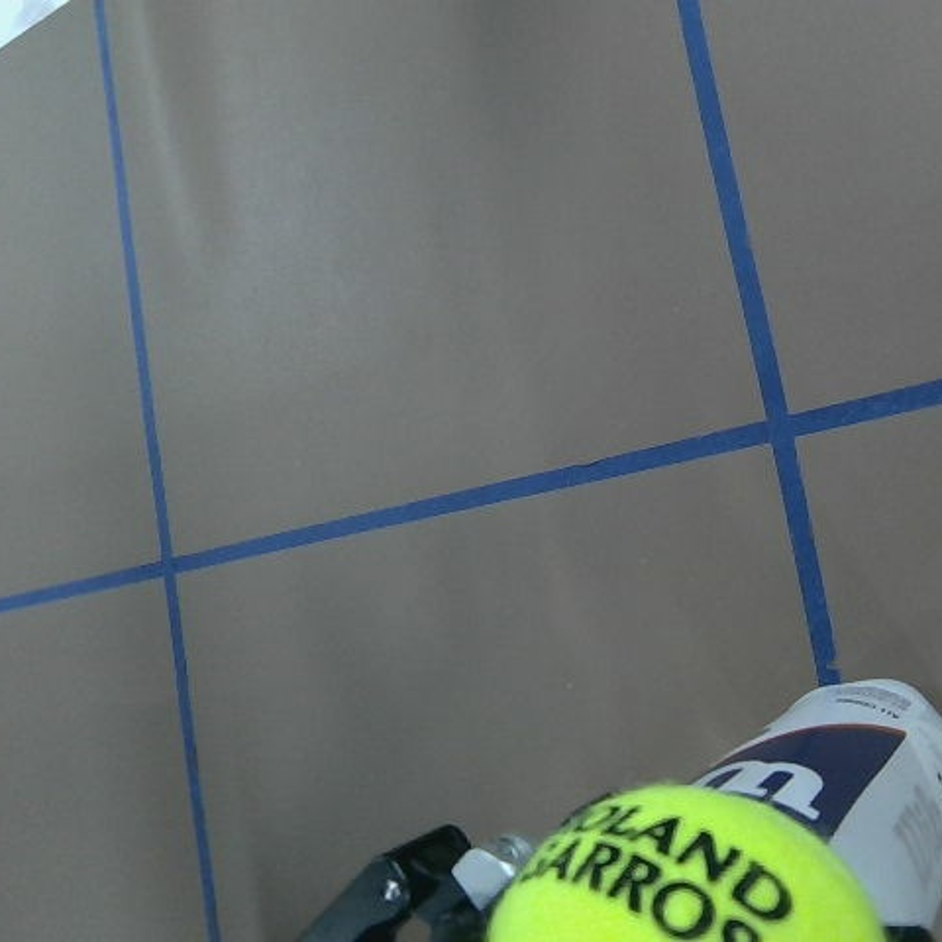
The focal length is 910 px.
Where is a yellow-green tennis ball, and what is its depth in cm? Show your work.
Position in the image: (660, 862)
Opposite edges: (528, 863), (842, 863)
Span in pixels = 842 - 528 = 314 px
True span ≈ 4.6 cm
Depth = focal length * true span / span in pixels = 910 * 4.6 / 314 = 13.3 cm
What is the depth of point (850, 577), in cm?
38.1
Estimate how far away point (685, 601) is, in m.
0.414
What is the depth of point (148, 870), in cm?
57.4
